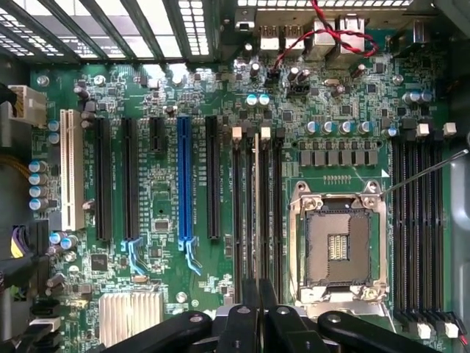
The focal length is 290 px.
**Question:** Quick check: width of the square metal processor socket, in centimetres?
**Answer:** 4.7

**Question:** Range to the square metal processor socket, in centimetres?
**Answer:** 22.3

